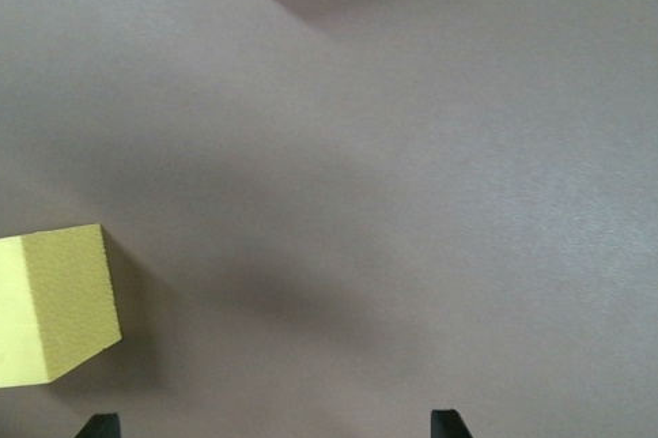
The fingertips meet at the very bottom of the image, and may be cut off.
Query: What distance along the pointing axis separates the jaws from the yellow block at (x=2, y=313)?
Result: 4.9 centimeters
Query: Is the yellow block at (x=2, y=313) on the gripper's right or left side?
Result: left
